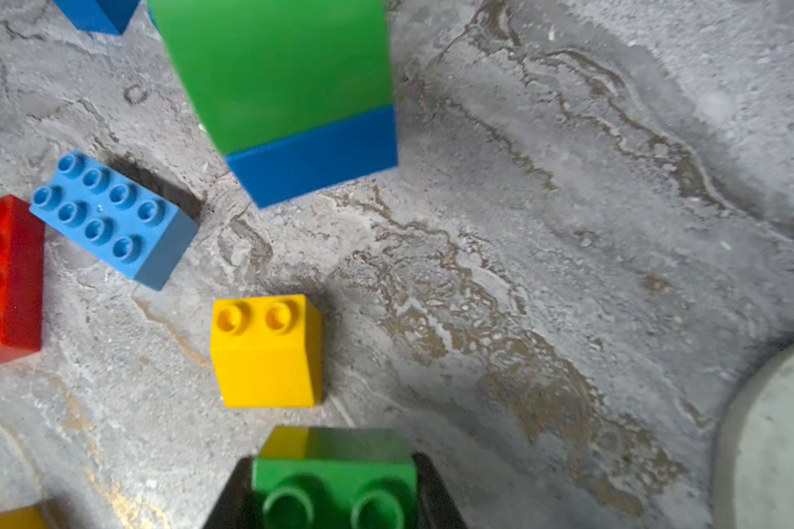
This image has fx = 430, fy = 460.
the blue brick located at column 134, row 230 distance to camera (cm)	16.9
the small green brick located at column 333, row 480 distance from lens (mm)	82
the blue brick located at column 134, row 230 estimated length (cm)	6.6
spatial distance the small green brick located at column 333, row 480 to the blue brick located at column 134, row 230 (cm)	12.7
